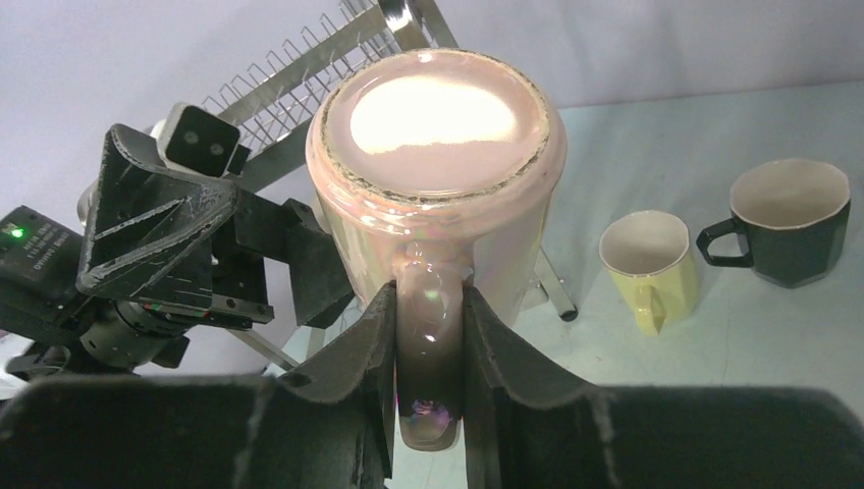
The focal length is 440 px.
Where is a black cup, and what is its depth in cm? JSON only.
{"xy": [790, 194], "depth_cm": 39.9}
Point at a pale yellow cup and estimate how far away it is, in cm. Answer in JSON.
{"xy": [646, 255], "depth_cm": 45.8}
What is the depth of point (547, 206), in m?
0.137
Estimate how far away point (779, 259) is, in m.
0.396
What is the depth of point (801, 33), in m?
0.542
